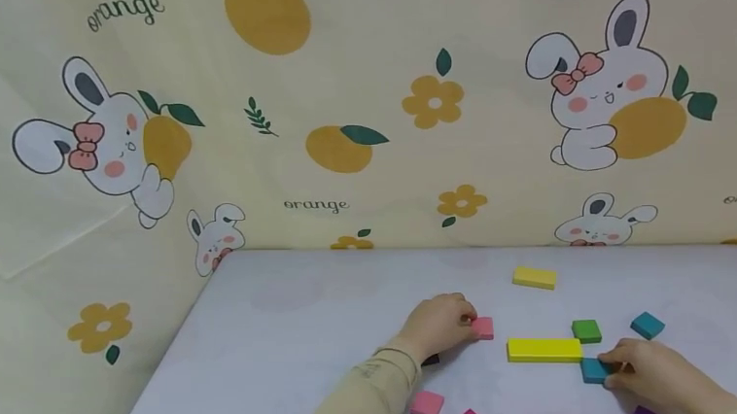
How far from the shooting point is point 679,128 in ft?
1.659

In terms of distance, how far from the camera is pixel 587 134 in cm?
53.1

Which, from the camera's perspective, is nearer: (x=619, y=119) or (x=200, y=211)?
(x=619, y=119)

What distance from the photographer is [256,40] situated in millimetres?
510

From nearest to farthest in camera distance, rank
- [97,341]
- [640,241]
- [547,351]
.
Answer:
[547,351] → [97,341] → [640,241]

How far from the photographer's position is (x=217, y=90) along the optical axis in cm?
57.9

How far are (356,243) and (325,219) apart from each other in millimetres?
77

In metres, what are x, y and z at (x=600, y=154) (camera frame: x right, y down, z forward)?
(0.289, -0.073, 0.550)

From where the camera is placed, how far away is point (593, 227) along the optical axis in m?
0.667

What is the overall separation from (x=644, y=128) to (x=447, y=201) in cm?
27.1

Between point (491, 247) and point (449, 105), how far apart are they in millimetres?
310

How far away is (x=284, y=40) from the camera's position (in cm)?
50.2

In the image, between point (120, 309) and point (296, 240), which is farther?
point (296, 240)

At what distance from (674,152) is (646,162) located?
0.033m

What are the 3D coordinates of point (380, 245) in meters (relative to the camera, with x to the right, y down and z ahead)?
(0.022, 0.071, 0.776)

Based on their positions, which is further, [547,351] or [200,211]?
[200,211]

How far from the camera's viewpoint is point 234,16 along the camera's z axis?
49.8cm

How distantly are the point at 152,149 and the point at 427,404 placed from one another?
47.3cm

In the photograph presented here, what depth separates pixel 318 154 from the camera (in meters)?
0.622

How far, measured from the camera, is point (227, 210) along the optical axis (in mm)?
768

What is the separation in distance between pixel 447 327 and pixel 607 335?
21.9 centimetres

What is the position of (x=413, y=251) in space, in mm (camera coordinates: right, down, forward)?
(74, 81, 763)

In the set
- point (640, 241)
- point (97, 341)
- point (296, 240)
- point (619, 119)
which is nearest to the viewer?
point (619, 119)
